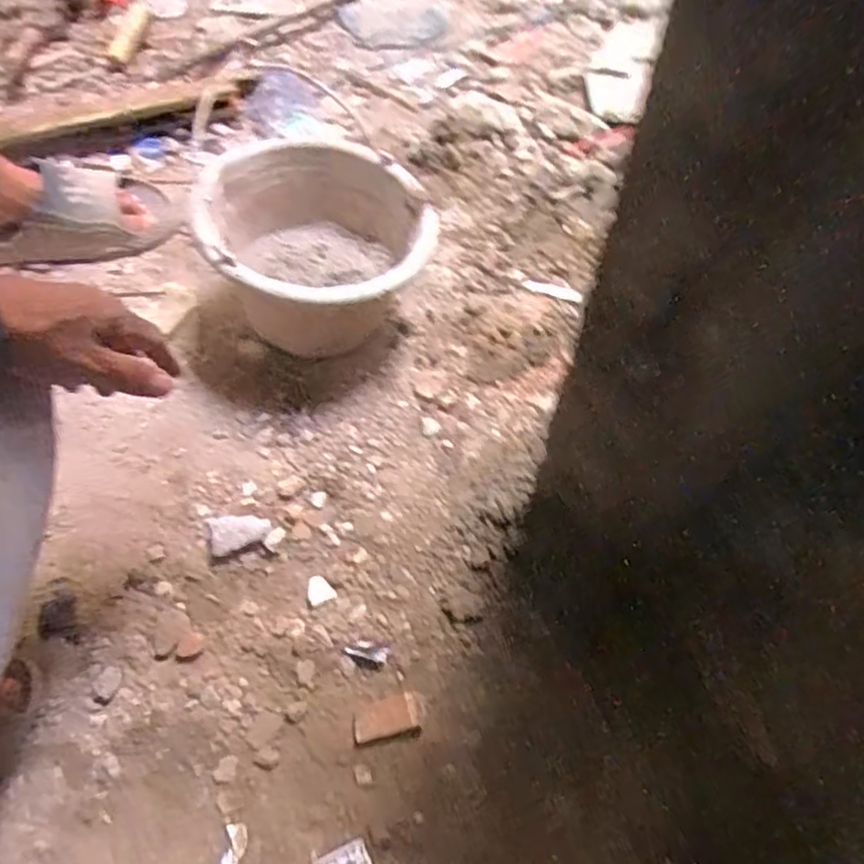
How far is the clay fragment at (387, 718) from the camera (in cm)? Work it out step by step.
Endpoints: (352, 727), (422, 710)
True size: about 6.1 cm
Size in pixels = sqrt((422 - 352)^2 + (727 - 710)^2) = 72 px
Focal length: about 670 px
Distance from the camera = focal length * true size / size in pixels = 670 * 6.1 / 72 = 56.8 cm
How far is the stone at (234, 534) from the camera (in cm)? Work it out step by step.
Endpoints: (207, 538), (272, 528)
True size: about 6.5 cm
Size in pixels = sqrt((272 - 207)^2 + (538 - 528)^2) = 66 px
Distance from the camera = focal length * true size / size in pixels = 670 * 6.5 / 66 = 66.0 cm
